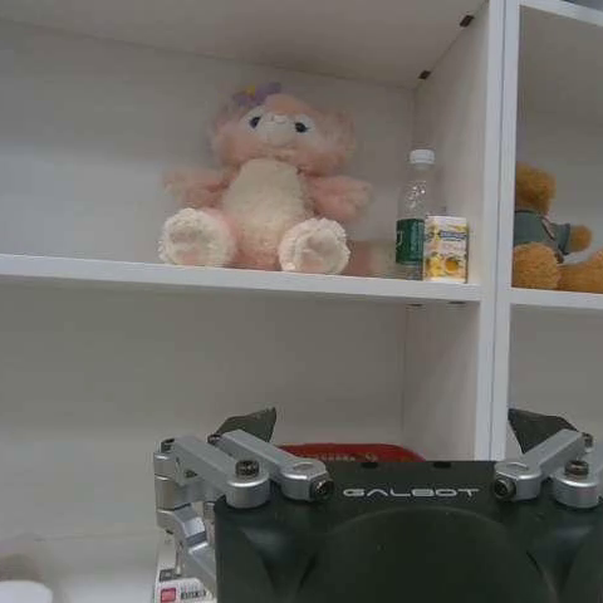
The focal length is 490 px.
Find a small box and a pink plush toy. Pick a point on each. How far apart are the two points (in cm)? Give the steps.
Small box: pixel (446, 231), depth: about 56.6 cm
Pink plush toy: pixel (270, 212), depth: about 57.5 cm
Gap across the image: about 20.5 cm
Depth gap = 57.5 - 56.6 = 0.9 cm
Distance = sqrt(gap across the image^2 + depth gap^2) = sqrt(20.5^2 + 0.9^2) = 20.5 cm
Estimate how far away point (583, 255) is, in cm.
86.3
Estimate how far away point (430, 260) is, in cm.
57.2
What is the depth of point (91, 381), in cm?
64.9
